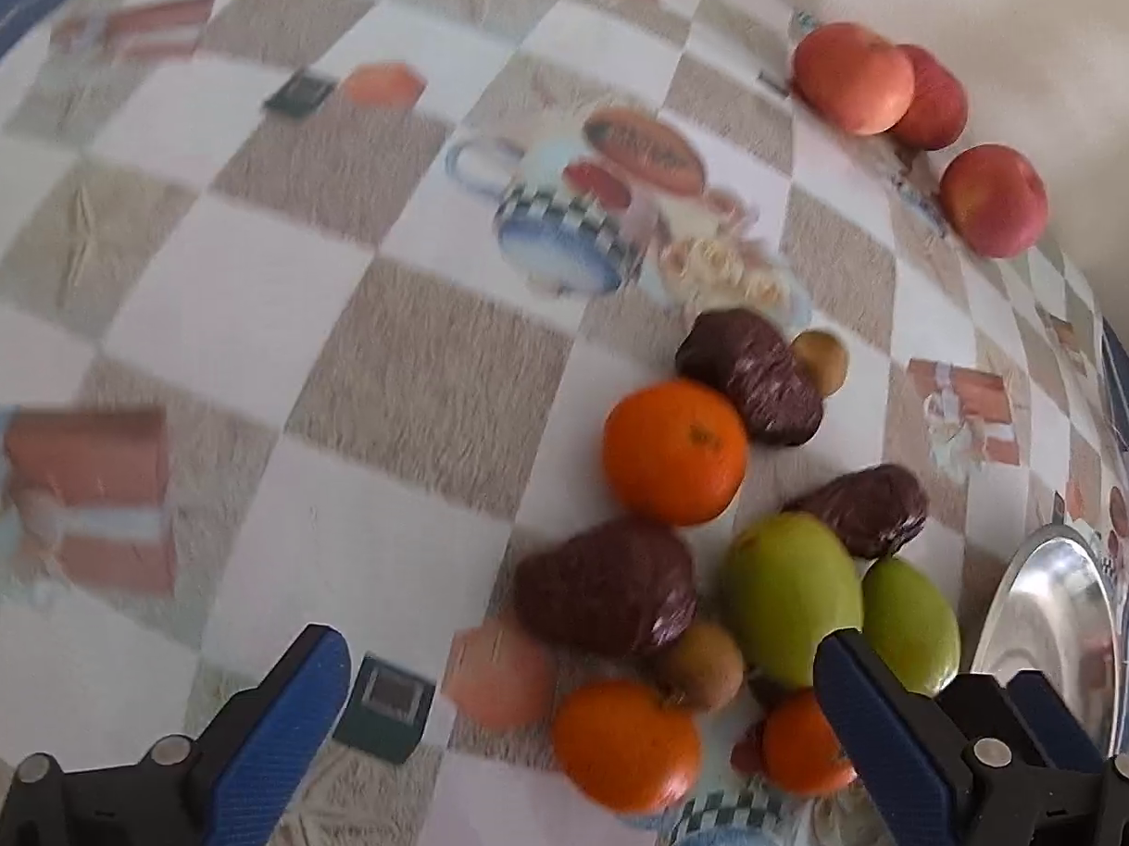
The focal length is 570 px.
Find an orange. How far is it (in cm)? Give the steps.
Pixel: (673, 453)
Edges: (605, 428), (744, 474)
Size in the image = √((744 - 605)² + (474 - 428)²) = 146 px
Actual size ≈ 3.8 cm
Distance = focal length · actual size / size in the image = 570 · 3.8 / 146 = 14.8 cm
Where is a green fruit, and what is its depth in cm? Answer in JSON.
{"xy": [910, 628], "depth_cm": 15.3}
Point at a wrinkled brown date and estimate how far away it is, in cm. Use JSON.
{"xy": [735, 353], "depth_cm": 15.0}
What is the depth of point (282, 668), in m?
0.086
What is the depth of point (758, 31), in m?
0.275
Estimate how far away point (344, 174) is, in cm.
15.5
